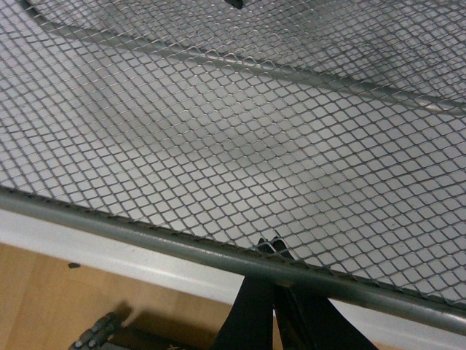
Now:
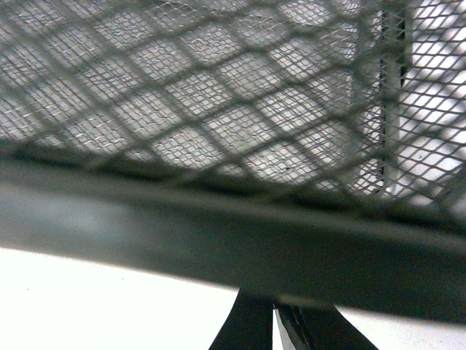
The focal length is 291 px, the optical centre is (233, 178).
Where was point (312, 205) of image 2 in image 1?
on the gripper
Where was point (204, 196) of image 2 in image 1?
moved
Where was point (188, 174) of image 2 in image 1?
moved
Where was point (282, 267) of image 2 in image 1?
on the gripper
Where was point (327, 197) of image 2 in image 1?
on the gripper
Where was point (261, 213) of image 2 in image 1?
moved
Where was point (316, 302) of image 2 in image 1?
on the gripper
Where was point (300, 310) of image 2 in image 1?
on the gripper
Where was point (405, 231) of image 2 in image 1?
on the gripper
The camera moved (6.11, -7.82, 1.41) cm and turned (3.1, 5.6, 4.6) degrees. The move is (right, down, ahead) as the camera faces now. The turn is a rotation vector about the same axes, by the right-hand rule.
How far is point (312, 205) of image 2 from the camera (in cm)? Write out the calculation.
Same point in image 1: it moves with the camera, so can't triangulate
Depth: about 6.3 cm
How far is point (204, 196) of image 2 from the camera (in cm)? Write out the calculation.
Same point in image 1: it moved, so can't triangulate
Depth: about 6.0 cm
